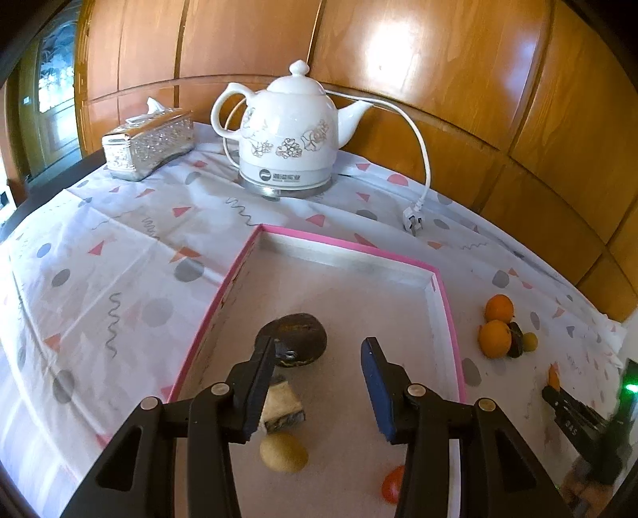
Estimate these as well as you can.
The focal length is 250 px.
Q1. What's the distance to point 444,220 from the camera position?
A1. 37.6 cm

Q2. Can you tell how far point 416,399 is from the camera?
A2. 7.0 cm

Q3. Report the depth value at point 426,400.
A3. 6.8 cm

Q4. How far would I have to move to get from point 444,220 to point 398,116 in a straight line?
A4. 20.1 cm

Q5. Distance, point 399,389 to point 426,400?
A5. 1.2 cm

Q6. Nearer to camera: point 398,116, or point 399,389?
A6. Point 399,389

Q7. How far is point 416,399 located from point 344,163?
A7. 41.1 cm

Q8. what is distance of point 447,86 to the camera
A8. 26.9 cm

